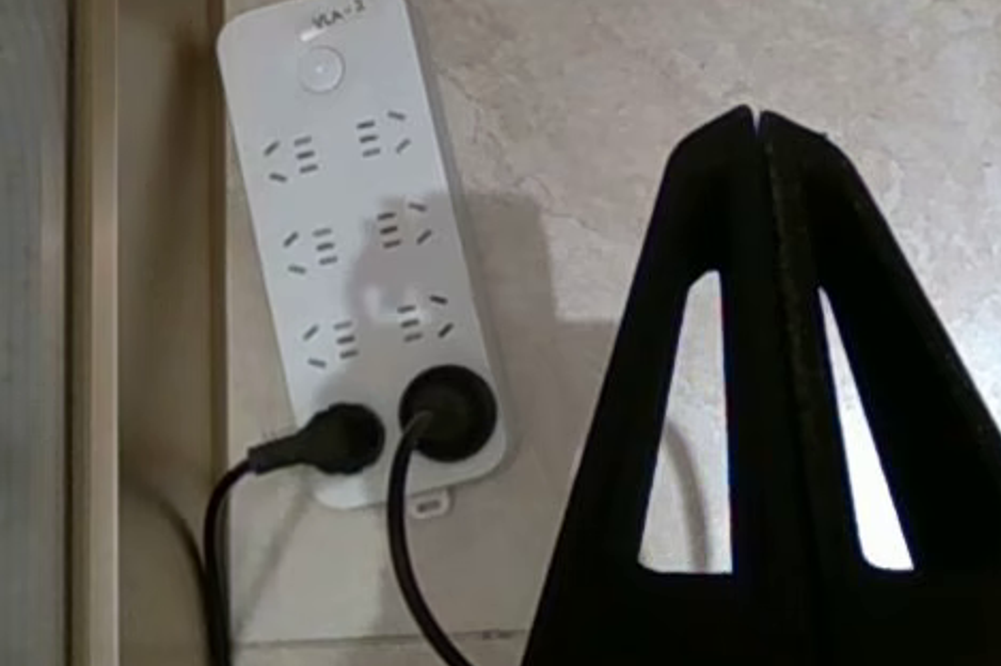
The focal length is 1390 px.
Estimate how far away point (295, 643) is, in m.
0.61
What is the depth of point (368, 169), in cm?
59.1
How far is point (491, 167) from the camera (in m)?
0.62
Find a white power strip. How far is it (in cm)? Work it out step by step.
Location: (346, 169)
Edges: (260, 264), (458, 219)
Apparent size = √((458 − 260)² + (264 − 219)²) = 203 px
Real size ≈ 8.6 cm
Depth = focal length × real size / apparent size = 1390 × 8.6 / 203 = 58.9 cm
